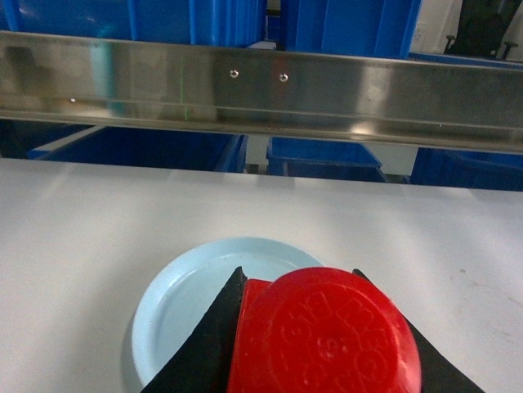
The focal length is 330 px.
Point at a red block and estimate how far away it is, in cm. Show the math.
Pixel: (323, 336)
Opposite edges: (237, 329), (410, 329)
Span in pixels = 410 - 237 = 173 px
Actual span: about 3.5 cm
Depth = focal length * actual span / span in pixels = 330 * 3.5 / 173 = 6.7 cm
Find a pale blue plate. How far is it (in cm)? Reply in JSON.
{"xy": [189, 295], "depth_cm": 30.3}
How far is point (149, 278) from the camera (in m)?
0.323
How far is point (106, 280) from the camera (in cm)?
31.9
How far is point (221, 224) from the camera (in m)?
0.398
